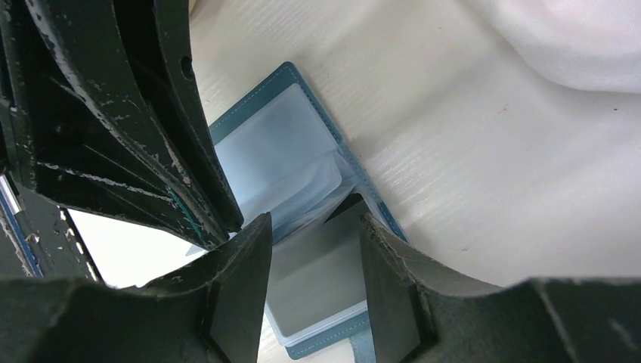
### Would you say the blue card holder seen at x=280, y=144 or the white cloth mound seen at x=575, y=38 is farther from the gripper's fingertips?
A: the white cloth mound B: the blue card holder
A

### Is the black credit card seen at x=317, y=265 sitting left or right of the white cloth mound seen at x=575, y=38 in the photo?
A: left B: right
A

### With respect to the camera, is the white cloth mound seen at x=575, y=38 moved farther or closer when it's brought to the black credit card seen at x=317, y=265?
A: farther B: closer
A

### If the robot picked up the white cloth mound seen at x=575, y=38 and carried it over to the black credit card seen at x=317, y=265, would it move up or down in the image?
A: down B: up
A

